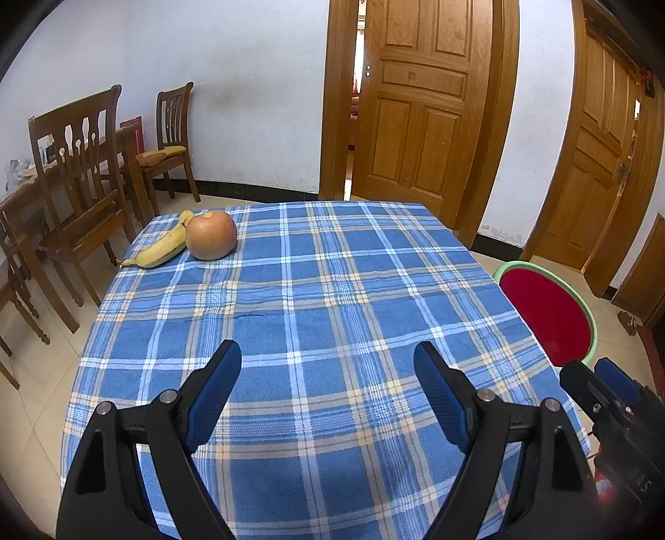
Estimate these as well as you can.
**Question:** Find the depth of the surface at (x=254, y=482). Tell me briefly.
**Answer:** Roughly 13.7 centimetres.

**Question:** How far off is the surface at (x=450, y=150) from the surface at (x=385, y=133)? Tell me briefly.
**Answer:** It comes to 42.9 centimetres.

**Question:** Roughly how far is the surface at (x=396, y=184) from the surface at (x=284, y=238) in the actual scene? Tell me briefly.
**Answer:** Just about 144.4 centimetres.

